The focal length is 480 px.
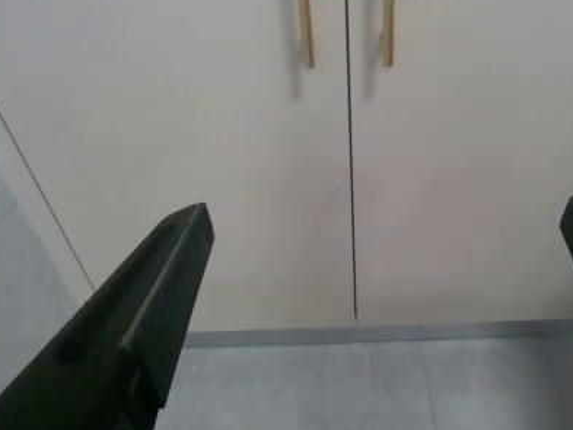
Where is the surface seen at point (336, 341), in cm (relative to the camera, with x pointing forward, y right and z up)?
(84.2, 9.0, -23.0)

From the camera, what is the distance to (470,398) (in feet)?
2.37

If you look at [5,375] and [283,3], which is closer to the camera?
[283,3]

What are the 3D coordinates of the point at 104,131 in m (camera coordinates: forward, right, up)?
(0.558, -0.199, 0.091)

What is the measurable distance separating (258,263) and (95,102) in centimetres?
27.9

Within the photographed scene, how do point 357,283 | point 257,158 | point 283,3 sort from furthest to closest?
point 357,283
point 257,158
point 283,3

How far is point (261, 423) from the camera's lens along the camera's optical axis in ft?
2.45

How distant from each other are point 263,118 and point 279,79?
0.162ft

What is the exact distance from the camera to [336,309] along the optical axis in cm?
71.7

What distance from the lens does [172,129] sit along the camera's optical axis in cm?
54.9

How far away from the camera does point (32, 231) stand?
65.4 centimetres

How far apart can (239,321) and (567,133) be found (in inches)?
20.76

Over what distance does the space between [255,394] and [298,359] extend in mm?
95

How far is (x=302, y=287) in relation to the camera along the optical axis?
0.69m

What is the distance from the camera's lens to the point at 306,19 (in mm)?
438

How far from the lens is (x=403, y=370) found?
0.78m

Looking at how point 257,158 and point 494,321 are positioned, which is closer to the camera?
point 257,158

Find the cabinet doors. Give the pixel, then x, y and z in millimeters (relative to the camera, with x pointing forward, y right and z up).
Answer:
(356, 143), at (538, 80, 81)
